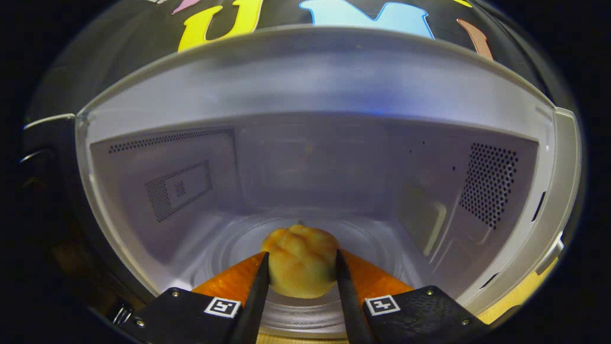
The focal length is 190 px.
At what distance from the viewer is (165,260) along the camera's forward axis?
0.444ft

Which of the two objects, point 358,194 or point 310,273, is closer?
point 310,273

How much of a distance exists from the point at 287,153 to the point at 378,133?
0.145m

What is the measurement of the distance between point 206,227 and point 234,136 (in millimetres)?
165

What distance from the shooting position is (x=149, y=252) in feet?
0.378

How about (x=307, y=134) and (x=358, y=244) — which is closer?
(x=358, y=244)

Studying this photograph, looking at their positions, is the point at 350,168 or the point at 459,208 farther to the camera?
the point at 350,168

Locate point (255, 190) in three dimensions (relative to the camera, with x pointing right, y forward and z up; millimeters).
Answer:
(-84, 321, -36)

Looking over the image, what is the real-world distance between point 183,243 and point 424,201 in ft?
0.925

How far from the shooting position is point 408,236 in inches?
8.35

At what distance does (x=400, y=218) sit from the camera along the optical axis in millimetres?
251

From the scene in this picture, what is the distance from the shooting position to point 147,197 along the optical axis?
0.425ft

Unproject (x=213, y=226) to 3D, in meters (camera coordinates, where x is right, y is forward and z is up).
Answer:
(-0.132, 0.246, -0.088)

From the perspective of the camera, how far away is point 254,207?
0.326m

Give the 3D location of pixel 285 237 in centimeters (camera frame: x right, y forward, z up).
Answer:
(-1.5, 14.0, -5.7)

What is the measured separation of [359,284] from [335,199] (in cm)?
23.3

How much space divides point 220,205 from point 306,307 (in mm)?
210

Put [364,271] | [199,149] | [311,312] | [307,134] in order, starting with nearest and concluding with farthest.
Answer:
[364,271]
[311,312]
[199,149]
[307,134]

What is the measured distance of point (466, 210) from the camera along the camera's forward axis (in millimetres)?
107

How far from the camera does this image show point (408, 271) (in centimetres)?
16.5

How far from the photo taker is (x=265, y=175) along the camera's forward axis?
1.021 ft

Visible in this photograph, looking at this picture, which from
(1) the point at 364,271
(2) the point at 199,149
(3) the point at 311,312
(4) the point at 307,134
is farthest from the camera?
(4) the point at 307,134

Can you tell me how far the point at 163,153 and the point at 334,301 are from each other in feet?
0.758
